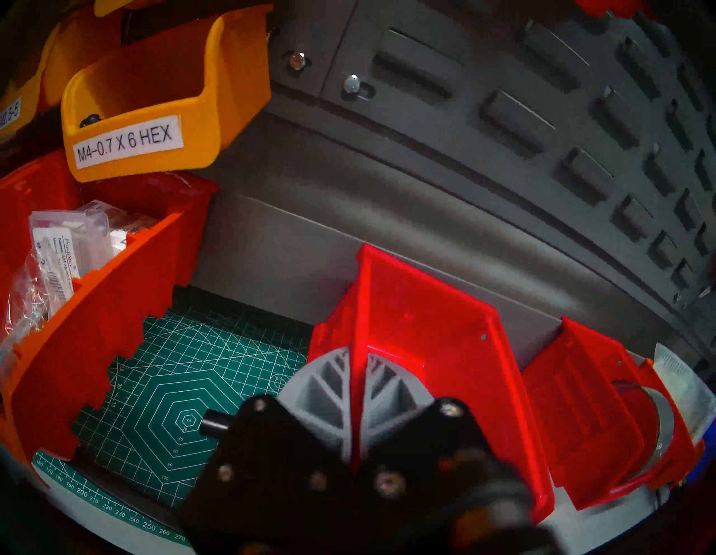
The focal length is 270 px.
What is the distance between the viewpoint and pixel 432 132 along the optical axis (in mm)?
162

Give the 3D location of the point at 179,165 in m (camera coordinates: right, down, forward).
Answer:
(-0.068, -0.043, 0.095)

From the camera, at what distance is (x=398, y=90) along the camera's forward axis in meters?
0.149

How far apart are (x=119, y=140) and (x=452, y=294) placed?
19.1 cm

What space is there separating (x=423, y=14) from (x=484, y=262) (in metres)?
0.272

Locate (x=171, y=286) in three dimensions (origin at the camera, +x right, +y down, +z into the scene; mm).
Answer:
(-110, 5, 151)

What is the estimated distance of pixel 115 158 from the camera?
0.310ft

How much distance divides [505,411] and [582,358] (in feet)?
0.331

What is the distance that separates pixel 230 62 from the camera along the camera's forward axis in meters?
0.090

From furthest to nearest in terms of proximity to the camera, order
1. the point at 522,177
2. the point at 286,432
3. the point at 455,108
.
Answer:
the point at 522,177 > the point at 455,108 > the point at 286,432

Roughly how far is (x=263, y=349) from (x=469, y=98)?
26.7 cm

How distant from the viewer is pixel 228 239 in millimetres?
169

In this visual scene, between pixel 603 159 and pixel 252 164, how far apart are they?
9.78 inches

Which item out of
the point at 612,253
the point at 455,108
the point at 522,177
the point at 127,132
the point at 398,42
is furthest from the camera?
the point at 612,253

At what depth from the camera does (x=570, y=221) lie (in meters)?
0.190

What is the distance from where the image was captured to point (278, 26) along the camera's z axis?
0.130 m

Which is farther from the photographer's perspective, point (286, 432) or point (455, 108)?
point (455, 108)

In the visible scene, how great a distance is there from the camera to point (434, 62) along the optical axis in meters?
0.135

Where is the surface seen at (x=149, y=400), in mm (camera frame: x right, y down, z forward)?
(-158, 93, 181)

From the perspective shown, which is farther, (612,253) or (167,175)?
(612,253)

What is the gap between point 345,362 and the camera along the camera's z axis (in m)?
0.107

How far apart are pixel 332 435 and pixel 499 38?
0.207m

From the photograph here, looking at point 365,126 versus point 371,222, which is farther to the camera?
point 371,222
